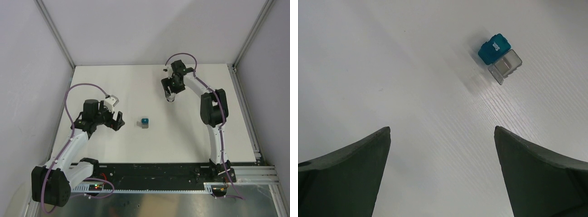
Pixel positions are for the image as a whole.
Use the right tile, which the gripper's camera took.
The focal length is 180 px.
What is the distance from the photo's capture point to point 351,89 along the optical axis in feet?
0.819

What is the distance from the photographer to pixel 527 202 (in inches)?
3.47

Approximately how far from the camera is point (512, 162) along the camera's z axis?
0.353 ft

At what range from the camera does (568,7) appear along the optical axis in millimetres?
295

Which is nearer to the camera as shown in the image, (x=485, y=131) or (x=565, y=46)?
(x=485, y=131)

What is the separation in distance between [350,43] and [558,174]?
0.938 ft

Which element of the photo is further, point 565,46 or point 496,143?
point 565,46

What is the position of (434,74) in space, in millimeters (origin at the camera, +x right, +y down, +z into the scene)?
(-15, -53, 263)

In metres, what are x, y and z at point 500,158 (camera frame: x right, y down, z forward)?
(0.042, 0.036, 0.131)

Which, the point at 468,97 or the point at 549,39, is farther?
the point at 549,39

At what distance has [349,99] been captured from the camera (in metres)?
0.249

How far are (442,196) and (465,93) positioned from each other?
155mm

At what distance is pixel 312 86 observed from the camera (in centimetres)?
24.4

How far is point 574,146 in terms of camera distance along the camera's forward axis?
0.280 meters

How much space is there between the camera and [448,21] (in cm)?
27.1

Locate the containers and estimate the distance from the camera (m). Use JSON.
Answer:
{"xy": [499, 56], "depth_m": 0.254}

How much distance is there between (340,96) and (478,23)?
23.3cm

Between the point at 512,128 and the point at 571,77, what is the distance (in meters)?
0.132
